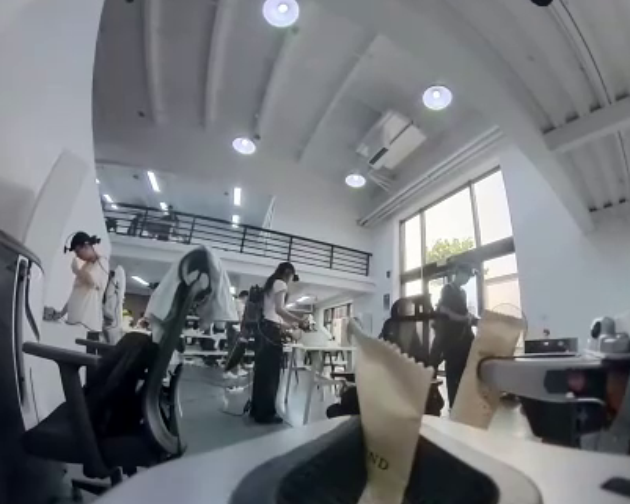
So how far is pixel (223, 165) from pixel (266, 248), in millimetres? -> Roughly 2554 millimetres in a straight line.
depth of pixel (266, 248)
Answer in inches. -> Roughly 242.2 inches.
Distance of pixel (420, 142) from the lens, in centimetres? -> I'd estimate 467.3 centimetres.
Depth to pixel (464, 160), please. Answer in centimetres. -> Maybe 420.7 centimetres.
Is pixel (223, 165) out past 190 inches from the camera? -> Yes.
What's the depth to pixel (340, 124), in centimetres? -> About 553.8 centimetres.
